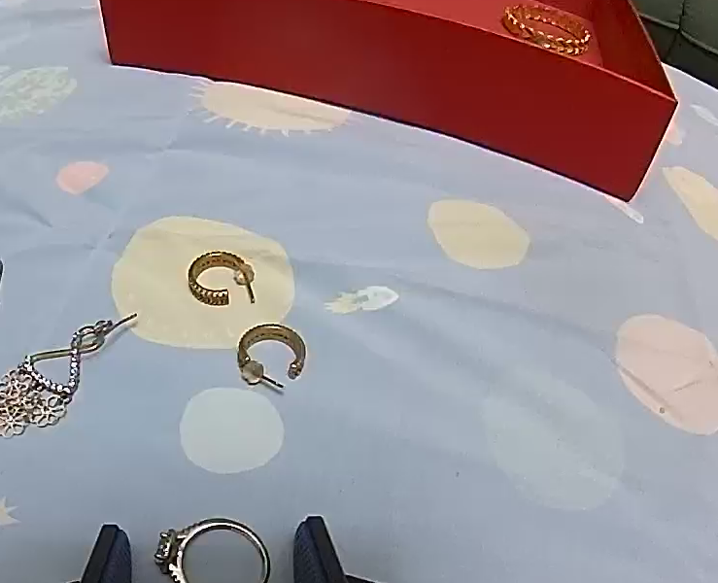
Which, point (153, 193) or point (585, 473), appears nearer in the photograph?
point (585, 473)

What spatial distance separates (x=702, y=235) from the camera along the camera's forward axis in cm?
22.5

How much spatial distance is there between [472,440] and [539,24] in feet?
1.000

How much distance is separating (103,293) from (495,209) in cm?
13.4

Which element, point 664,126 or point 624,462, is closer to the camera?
point 624,462

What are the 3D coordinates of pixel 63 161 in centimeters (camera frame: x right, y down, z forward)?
(-10.6, -5.1, 19.9)

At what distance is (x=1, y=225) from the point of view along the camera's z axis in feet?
0.570

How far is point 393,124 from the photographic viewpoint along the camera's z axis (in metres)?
0.236

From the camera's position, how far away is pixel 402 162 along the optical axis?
0.718ft

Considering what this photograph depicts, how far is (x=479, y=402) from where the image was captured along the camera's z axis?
15.2 centimetres

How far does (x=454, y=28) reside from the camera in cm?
20.3

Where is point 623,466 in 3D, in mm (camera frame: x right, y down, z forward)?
(73, 43, 146)

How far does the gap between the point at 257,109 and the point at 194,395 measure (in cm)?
13.5

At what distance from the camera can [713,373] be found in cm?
17.4

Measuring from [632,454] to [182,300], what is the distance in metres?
0.132

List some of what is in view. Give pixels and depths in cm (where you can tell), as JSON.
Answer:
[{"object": "blue patterned cloth", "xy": [499, 432], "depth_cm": 14.7}, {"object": "silver stone ring", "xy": [216, 561]}]

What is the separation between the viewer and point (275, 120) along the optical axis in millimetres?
228
